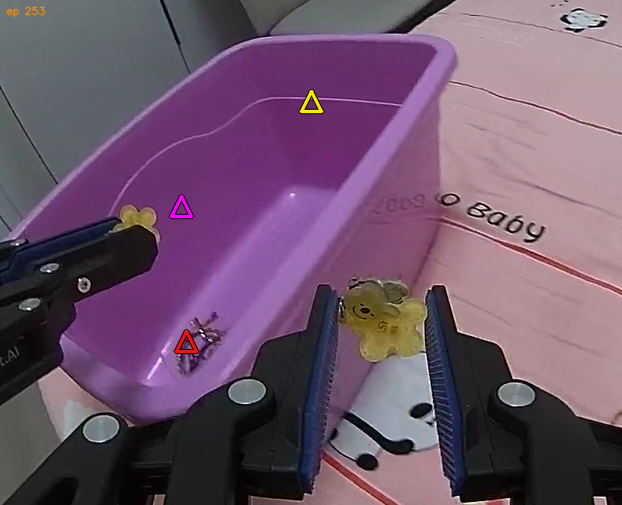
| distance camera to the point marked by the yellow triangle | 18.4 inches |
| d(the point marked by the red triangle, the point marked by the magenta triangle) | 5.1 inches |
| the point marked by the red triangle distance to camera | 17.4 inches |
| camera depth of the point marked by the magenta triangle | 17.7 inches |
